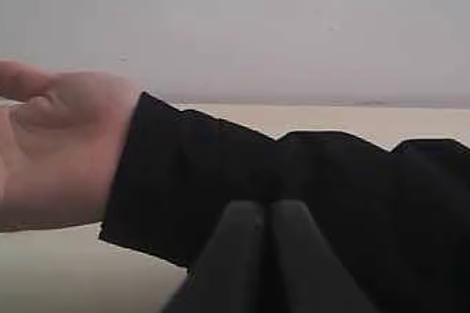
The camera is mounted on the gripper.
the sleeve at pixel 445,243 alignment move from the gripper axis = 8 centimeters right, then 11 centimeters down
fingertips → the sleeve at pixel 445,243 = 21 centimeters
